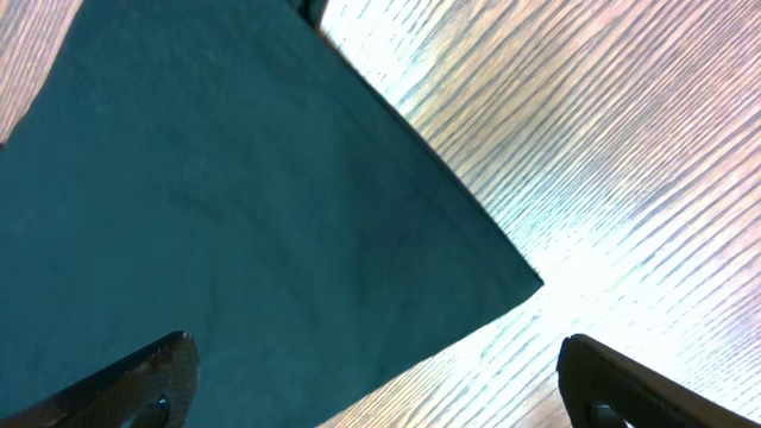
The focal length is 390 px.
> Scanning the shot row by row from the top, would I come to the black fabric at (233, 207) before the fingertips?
Yes.
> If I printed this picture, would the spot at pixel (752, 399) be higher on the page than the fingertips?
No.
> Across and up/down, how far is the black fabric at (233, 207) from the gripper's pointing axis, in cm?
Left by 9.7 cm, then down by 3.3 cm.
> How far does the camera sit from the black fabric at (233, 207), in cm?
Around 25.7 cm.
